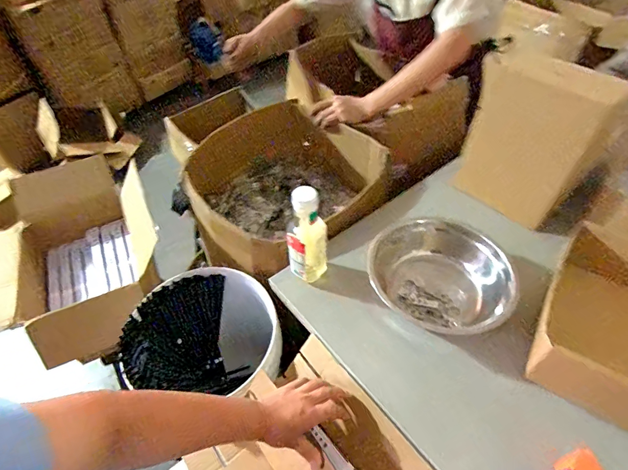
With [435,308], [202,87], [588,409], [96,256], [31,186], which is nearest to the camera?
[588,409]

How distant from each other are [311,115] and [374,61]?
0.404 metres

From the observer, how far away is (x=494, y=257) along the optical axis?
0.654 meters

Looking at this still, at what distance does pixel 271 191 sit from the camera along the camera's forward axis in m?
1.077

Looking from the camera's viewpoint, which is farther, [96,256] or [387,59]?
[387,59]

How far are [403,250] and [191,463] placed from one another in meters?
0.531

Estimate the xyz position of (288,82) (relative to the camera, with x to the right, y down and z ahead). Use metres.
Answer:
(-0.086, -0.521, 1.284)

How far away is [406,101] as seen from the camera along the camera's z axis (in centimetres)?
100.4

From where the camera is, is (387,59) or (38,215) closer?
(38,215)

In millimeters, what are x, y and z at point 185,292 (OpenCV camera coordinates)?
(-281, 127, 818)

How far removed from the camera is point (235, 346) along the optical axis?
0.895m

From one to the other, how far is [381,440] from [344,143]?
772 millimetres

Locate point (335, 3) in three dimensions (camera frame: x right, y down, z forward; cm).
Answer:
(6.2, -67.0, 108.7)

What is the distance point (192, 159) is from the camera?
962 mm

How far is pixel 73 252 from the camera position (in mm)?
990

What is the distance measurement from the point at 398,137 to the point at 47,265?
1023mm

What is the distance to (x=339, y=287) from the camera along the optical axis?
737 millimetres

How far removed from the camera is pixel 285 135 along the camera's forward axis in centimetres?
103.8

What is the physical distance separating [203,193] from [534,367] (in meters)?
0.817

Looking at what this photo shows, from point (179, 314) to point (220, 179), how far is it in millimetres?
370

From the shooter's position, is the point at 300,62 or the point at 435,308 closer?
the point at 435,308

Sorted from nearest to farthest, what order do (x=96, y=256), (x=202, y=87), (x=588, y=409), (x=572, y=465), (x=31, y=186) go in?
1. (x=572, y=465)
2. (x=588, y=409)
3. (x=31, y=186)
4. (x=96, y=256)
5. (x=202, y=87)

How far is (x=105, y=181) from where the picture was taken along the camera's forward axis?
0.964 meters
